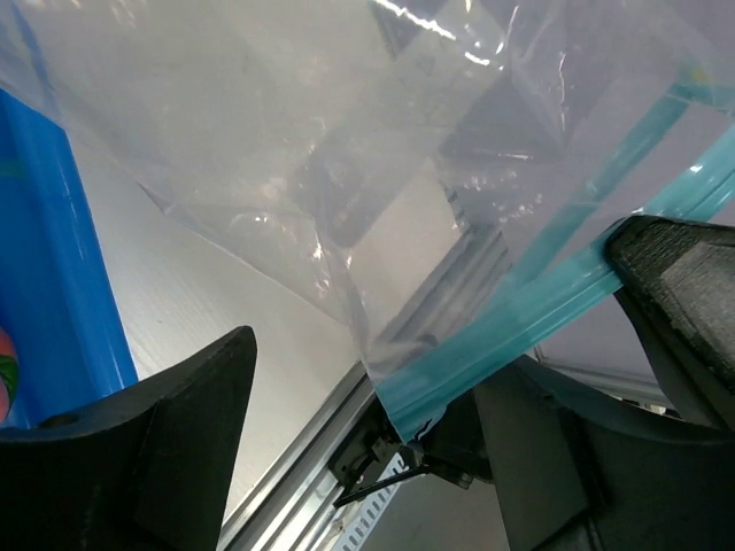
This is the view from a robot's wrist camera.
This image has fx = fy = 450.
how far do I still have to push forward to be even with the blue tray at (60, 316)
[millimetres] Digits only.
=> 35
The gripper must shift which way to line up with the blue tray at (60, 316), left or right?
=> left
